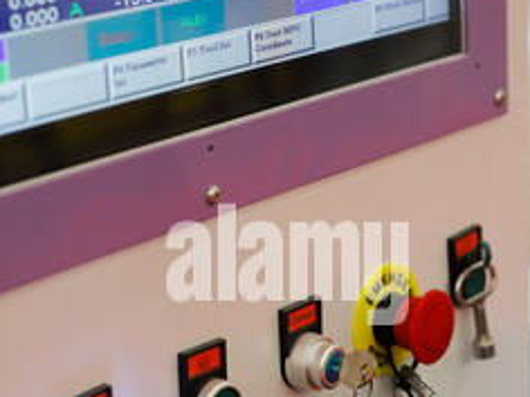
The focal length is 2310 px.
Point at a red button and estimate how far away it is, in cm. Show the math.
Location: (427, 326)
Opposite edges: (418, 359), (436, 290)
Apparent size = √((436 − 418)² + (359 − 290)²) = 71 px
Actual size ≈ 3.7 cm
Depth = focal length × actual size ÷ apparent size = 2310 × 3.7 ÷ 71 = 120.4 cm
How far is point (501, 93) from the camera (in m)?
1.253
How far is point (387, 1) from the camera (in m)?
1.164
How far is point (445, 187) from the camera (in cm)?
123.2
